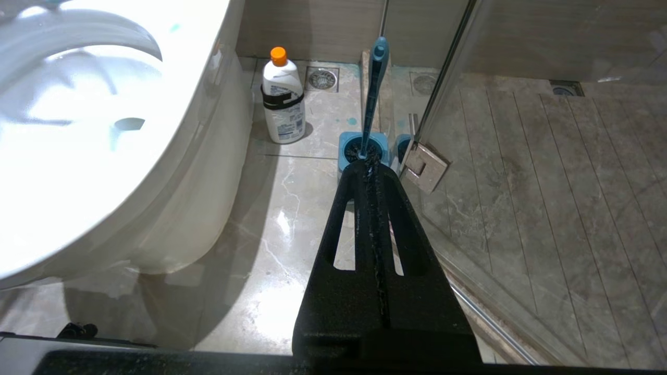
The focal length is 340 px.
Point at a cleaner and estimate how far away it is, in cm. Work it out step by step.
Location: (281, 84)
Edge pixels: (263, 97), (303, 92)
Span in the image = sqrt((303 - 263)^2 + (97 - 92)^2) = 40 px
Actual span: about 8.7 cm
Depth = focal length * actual span / span in the image = 340 * 8.7 / 40 = 73.9 cm
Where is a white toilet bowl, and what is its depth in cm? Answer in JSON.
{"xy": [119, 183], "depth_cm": 35.3}
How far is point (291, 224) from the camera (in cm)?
74.7
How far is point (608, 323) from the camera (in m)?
0.622
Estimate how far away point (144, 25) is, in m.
0.500
